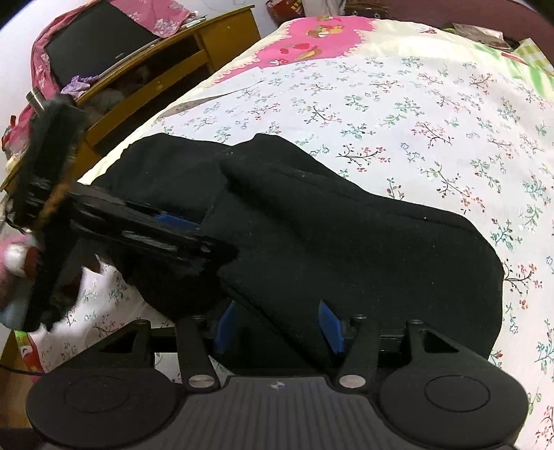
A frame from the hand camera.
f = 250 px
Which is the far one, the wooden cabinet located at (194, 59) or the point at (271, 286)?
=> the wooden cabinet located at (194, 59)
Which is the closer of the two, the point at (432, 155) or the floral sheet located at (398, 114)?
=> the point at (432, 155)
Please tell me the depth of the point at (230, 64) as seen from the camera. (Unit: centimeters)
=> 60.4 centimeters
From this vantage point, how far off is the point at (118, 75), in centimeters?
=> 63.8 centimeters
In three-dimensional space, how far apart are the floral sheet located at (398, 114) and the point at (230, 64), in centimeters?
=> 55.4 centimeters
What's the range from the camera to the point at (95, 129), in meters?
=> 0.677 meters
